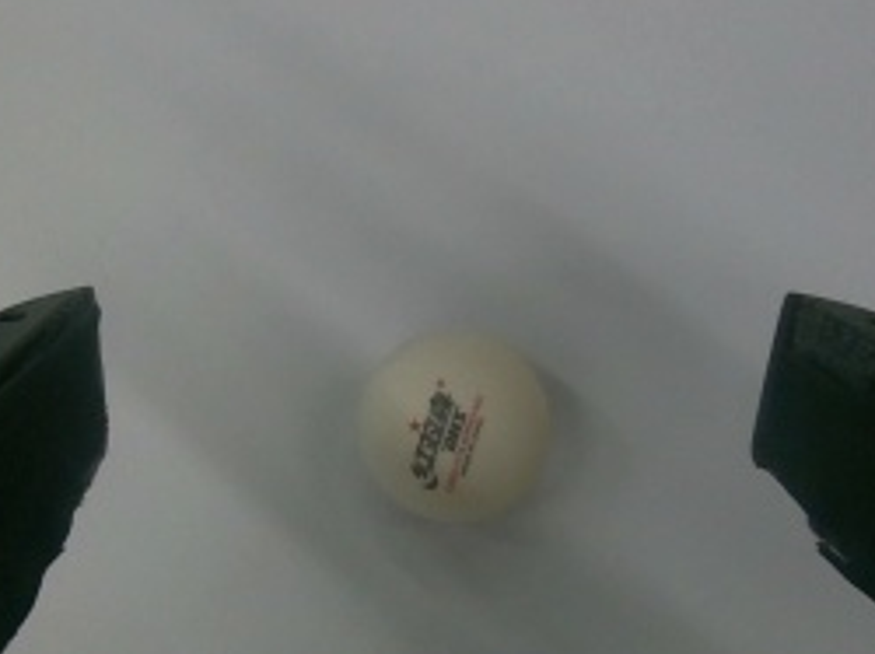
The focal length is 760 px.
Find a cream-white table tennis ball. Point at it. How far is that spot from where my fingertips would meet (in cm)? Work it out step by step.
Where the fingertips would meet: pixel (412, 330), depth ≈ 11.2 cm
Cream-white table tennis ball: pixel (453, 410), depth ≈ 14.5 cm
Ahead = object depth - fingertip depth = 14.5 - 11.2 = 3.3 cm
Right of the fingertips ≈ 1.0 cm
Down from the fingertips ≈ 1.7 cm
Total distance = sqrt(ahead^2 + right^2 + down^2) = sqrt(3.3^2 + 1.0^2 + 1.7^2) = 3.8 cm
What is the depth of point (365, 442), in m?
0.156
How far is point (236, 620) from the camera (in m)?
0.171
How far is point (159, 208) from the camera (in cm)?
20.4
